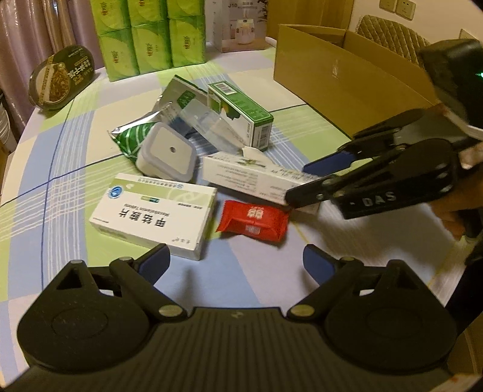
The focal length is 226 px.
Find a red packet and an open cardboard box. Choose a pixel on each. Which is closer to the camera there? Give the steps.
Red packet: pixel (253, 221), depth ≈ 20.1 cm
Open cardboard box: pixel (347, 75), depth ≈ 26.6 cm
Depths: 20.1 < 26.6
Closer to the camera: red packet
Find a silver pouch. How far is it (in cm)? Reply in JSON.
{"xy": [181, 96], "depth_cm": 29.8}
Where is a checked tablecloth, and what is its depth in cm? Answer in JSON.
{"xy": [60, 168], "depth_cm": 26.8}
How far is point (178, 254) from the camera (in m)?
0.196
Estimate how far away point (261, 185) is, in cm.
20.7
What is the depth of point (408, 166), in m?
0.106
